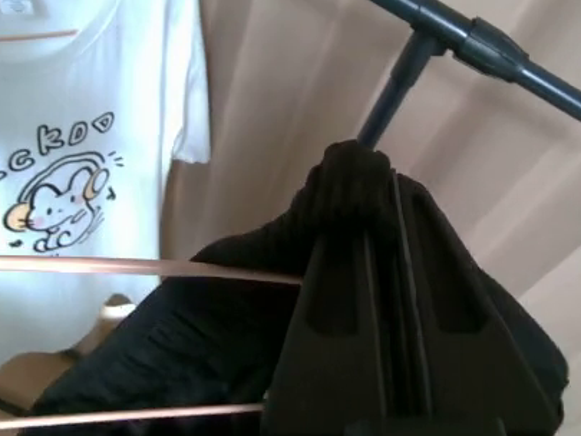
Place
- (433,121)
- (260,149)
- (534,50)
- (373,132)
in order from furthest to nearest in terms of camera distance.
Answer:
(260,149)
(433,121)
(534,50)
(373,132)

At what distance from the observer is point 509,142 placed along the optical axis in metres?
0.635

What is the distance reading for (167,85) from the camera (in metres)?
0.662

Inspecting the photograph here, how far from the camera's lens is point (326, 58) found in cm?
68.6

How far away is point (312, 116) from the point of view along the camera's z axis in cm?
77.1

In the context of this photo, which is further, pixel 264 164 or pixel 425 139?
pixel 264 164

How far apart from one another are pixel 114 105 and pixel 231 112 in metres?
0.182

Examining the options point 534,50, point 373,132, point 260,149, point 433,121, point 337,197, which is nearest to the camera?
point 337,197

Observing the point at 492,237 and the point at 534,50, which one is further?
the point at 492,237

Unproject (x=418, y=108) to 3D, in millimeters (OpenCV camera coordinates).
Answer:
(186, -162, 665)

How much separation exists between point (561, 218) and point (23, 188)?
746mm

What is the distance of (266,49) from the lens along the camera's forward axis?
67.7 centimetres

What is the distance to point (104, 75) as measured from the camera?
59.0 cm

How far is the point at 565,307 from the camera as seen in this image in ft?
2.595

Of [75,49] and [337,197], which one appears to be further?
[75,49]

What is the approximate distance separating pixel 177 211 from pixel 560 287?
0.718 meters

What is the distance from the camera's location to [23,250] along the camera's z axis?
0.698m

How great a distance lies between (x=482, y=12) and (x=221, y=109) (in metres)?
0.412

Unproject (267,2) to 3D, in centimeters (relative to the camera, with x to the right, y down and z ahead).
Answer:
(-3.0, -28.8, 62.0)

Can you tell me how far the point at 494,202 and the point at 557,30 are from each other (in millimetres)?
278

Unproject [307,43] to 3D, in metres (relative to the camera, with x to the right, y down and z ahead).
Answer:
(0.025, -0.254, 0.675)

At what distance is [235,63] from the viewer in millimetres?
689

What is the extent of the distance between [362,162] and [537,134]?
0.597 metres
